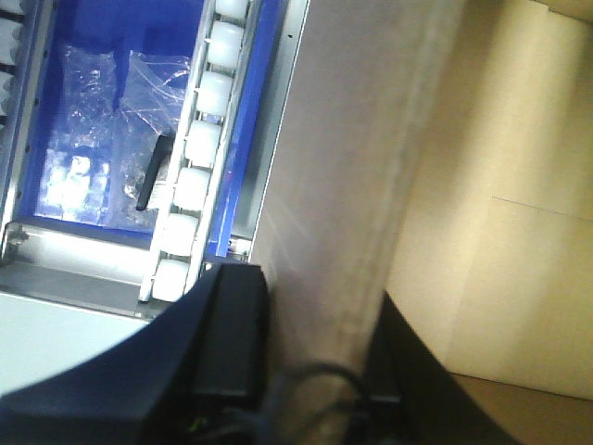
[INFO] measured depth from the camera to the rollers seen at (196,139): 34.6 cm
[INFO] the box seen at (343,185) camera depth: 7.6 cm
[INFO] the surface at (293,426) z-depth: 7.3 cm
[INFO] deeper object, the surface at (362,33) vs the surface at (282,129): the surface at (282,129)
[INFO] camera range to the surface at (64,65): 82.4 cm
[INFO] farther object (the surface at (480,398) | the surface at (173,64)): the surface at (173,64)
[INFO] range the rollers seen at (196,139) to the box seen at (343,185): 28.5 cm
